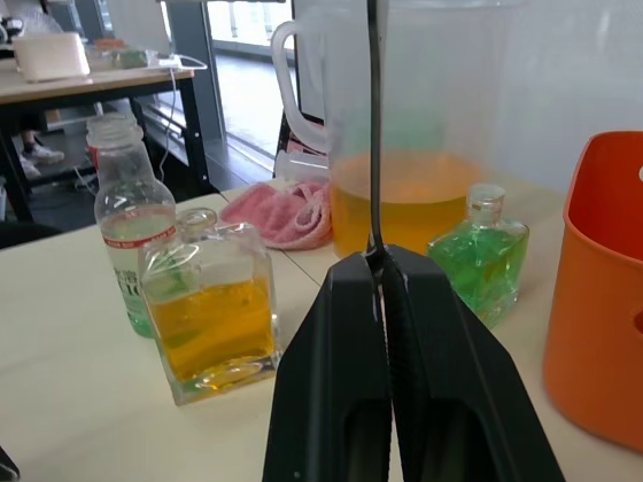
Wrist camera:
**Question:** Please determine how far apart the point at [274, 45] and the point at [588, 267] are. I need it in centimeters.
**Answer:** 33.9

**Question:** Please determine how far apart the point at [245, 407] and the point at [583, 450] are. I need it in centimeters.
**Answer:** 23.6

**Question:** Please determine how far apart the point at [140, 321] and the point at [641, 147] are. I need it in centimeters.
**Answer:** 48.1

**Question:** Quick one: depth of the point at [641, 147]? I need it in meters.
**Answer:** 0.403

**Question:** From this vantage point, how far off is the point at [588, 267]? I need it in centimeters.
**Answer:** 25.7

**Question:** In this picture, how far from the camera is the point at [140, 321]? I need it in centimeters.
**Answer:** 40.4

